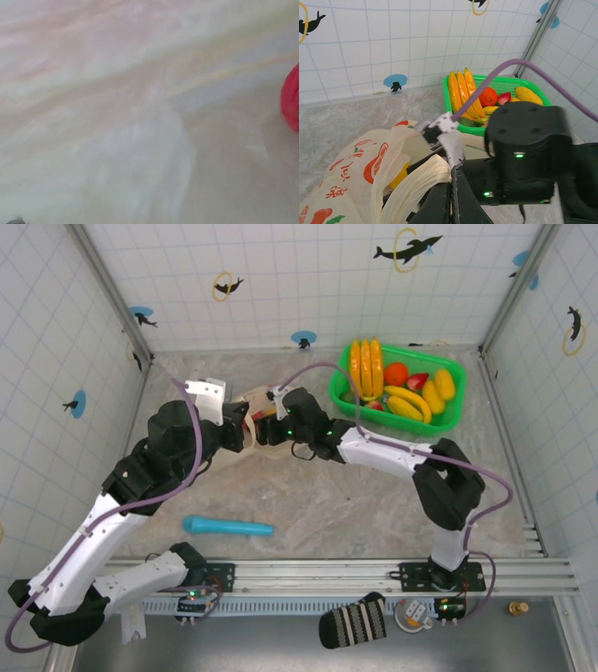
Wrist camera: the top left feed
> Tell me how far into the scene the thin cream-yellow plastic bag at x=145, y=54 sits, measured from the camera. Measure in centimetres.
approx. 35.9 centimetres
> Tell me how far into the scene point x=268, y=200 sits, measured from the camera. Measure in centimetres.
approx. 26.8 centimetres
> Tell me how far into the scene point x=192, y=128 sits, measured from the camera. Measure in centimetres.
approx. 32.6 centimetres
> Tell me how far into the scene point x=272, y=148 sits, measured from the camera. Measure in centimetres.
approx. 28.3 centimetres
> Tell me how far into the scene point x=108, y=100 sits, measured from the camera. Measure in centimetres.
approx. 36.2 centimetres
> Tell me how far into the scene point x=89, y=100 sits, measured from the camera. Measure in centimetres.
approx. 36.5 centimetres
